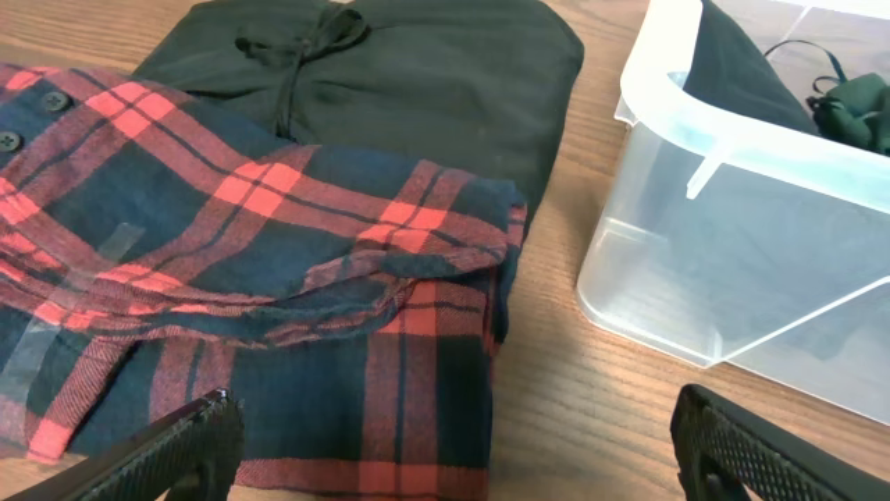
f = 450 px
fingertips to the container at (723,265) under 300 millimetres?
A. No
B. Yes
B. Yes
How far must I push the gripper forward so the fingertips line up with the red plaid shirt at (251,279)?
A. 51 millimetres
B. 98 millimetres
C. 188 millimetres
B. 98 millimetres
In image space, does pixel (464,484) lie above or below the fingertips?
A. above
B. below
B. below
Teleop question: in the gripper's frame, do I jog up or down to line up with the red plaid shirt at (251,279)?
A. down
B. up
A. down
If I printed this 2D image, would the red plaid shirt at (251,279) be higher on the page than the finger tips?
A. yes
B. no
A. yes
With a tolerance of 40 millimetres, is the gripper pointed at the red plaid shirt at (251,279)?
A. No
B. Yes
A. No
